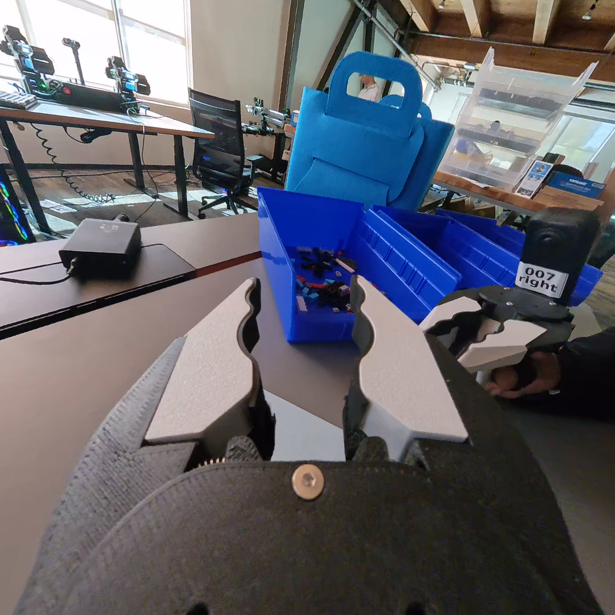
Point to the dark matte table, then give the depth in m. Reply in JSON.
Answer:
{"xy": [100, 359], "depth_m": 0.240}

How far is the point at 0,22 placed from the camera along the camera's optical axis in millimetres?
2137

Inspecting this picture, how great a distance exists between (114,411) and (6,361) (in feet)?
0.839

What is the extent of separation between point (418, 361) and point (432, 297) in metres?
0.295

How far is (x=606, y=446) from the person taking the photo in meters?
0.295

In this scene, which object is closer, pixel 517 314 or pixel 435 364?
pixel 435 364

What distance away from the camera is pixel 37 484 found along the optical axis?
0.536ft

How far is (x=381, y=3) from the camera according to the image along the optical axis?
196.03 inches

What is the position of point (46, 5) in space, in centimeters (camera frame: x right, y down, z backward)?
(-229.1, -265.7, -226.9)

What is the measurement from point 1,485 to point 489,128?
190.9 centimetres

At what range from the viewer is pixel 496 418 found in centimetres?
6.6

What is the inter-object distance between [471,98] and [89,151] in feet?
12.181

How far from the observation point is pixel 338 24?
4.597 meters

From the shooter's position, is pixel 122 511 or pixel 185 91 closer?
pixel 122 511

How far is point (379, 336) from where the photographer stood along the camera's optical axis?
0.092 m

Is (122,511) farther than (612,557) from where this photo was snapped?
No

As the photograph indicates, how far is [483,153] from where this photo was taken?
1371 millimetres

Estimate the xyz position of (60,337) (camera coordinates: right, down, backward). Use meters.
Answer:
(-0.239, 0.029, -0.250)
